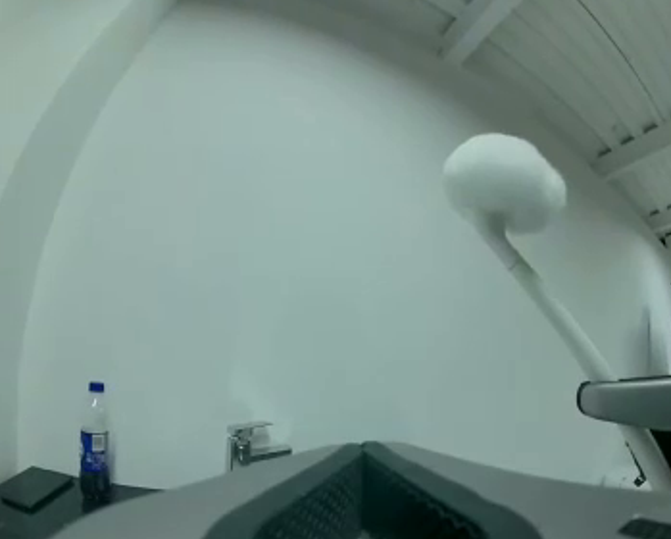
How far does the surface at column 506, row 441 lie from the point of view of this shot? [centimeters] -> 92.9 cm
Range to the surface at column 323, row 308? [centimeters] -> 84.9 cm
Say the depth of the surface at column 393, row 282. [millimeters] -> 959 mm
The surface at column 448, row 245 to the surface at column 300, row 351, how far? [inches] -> 28.0 in
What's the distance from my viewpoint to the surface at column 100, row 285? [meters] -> 0.656 m
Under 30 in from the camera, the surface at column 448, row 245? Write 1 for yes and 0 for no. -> 0
